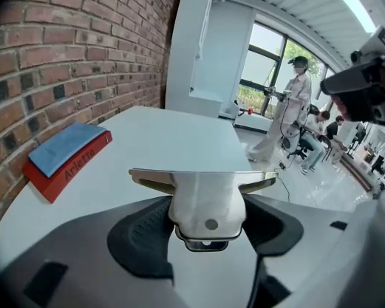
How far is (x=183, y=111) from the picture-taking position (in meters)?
1.111

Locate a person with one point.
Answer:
(296, 106)

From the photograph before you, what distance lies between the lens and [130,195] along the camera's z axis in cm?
20.9

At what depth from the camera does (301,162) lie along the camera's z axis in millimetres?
1408

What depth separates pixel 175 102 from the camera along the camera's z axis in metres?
1.061

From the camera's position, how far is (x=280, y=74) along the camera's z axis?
182.6cm

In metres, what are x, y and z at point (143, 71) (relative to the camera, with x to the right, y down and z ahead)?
(-0.362, -0.563, 0.646)

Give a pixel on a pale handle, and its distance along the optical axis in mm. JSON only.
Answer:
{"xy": [203, 198], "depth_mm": 85}

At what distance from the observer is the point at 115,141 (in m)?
0.337

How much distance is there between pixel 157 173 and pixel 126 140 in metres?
0.316

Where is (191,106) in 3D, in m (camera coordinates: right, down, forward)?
(-0.016, -0.489, 1.075)

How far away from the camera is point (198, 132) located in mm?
449

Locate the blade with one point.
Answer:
[202, 176]

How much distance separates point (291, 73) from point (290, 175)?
267.3cm

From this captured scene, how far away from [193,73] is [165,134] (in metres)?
1.534

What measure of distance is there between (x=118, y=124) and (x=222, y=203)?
1.665ft

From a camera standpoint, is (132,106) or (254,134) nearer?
(132,106)

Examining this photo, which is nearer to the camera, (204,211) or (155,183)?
(204,211)

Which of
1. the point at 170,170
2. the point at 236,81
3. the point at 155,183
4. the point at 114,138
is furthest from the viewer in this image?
the point at 236,81

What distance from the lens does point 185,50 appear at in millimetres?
760
